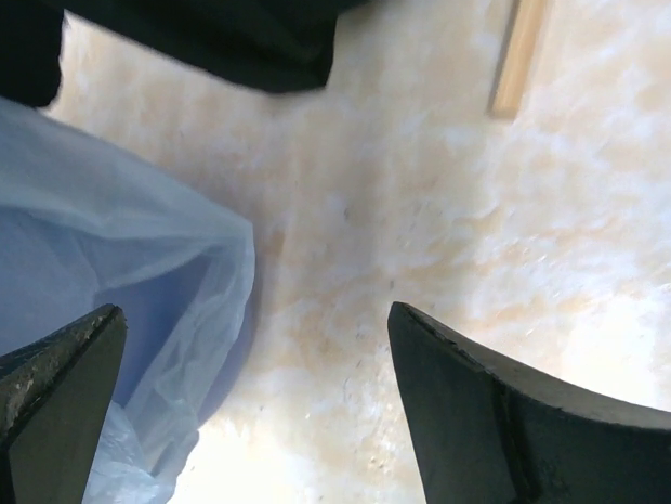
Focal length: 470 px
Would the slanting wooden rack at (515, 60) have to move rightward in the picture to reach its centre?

No

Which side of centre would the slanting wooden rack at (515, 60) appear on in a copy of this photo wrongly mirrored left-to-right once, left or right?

Left

